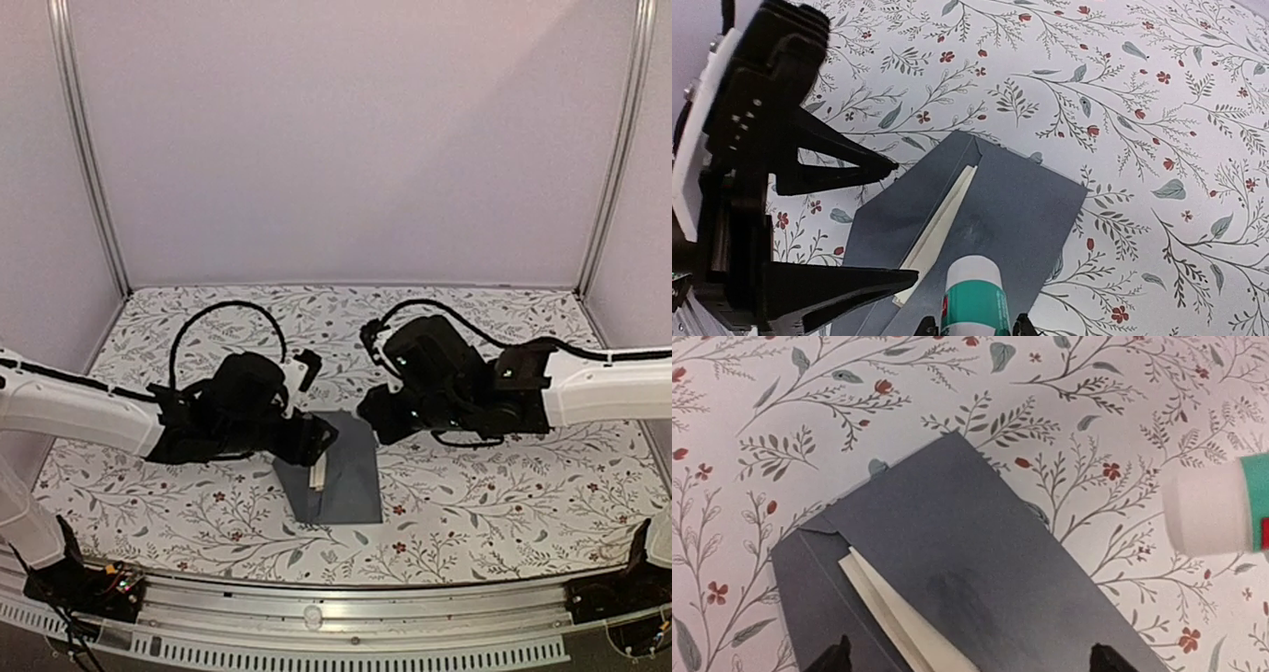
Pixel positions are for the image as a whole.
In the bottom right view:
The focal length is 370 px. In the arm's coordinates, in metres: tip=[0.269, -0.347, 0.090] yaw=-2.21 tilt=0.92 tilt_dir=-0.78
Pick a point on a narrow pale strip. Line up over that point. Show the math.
Narrow pale strip: pixel (918, 641)
Spot straight below the gripper: (941, 660)
Offset right in the picture ≈ -0.011 m
Offset up in the picture ≈ 0.008 m
Picture right, in the arm's axes = (cos(yaw), sin(yaw)) = (cos(-2.21), sin(-2.21)) = (-0.597, -0.803)
Picture up, in the arm's axes = (-sin(yaw), cos(yaw)) = (0.803, -0.597)
Move = offset right · picture right + offset up · picture up = -0.011 · (-0.597, -0.803) + 0.008 · (0.803, -0.597) = (0.013, 0.004) m
Target = tip + move = (0.269, -0.347) + (0.013, 0.004) = (0.282, -0.343) m
Distance to move = √(0.013² + 0.004²) = 0.014 m
Lined up to begin with (within 0.02 m)? 0.014 < 0.02, so yes
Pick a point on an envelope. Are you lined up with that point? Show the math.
Envelope: pixel (983, 570)
Spot straight below the gripper: (941, 660)
Offset right in the picture ≈ 0.021 m
Offset up in the picture ≈ 0.044 m
Picture right, in the arm's axes = (cos(yaw), sin(yaw)) = (cos(-2.21), sin(-2.21)) = (-0.597, -0.803)
Picture up, in the arm's axes = (-sin(yaw), cos(yaw)) = (0.803, -0.597)
Move = offset right · picture right + offset up · picture up = 0.021 · (-0.597, -0.803) + 0.044 · (0.803, -0.597) = (0.023, -0.043) m
Target = tip + move = (0.269, -0.347) + (0.023, -0.043) = (0.292, -0.390) m
Distance to move = √(0.023² + (-0.043)²) = 0.049 m
Lined up (within 0.02 m)? 0.049 ≥ 0.02, so no
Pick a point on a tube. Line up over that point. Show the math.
Tube: pixel (1240, 510)
Spot straight below the gripper: (941, 660)
Offset right in the picture ≈ 0.048 m
Offset up in the picture ≈ 0.027 m
Picture right, in the arm's axes = (cos(yaw), sin(yaw)) = (cos(-2.21), sin(-2.21)) = (-0.597, -0.803)
Picture up, in the arm's axes = (-sin(yaw), cos(yaw)) = (0.803, -0.597)
Move = offset right · picture right + offset up · picture up = 0.048 · (-0.597, -0.803) + 0.027 · (0.803, -0.597) = (-0.007, -0.055) m
Target = tip + move = (0.269, -0.347) + (-0.007, -0.055) = (0.262, -0.402) m
Distance to move = √((-0.007)² + (-0.055)²) = 0.055 m
Lined up to begin with (within 0.02 m)? 0.055 ≥ 0.02, so no
